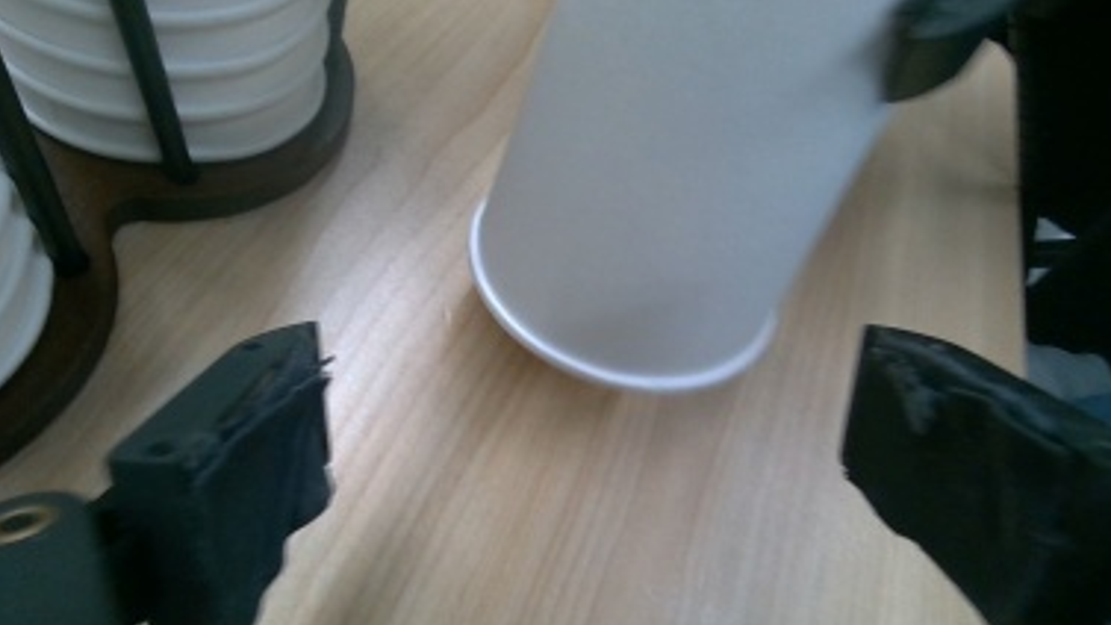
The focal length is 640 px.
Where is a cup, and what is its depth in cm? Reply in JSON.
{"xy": [664, 184], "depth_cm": 12.3}
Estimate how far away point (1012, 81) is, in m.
0.377
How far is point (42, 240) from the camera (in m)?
0.140
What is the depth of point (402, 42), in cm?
23.7
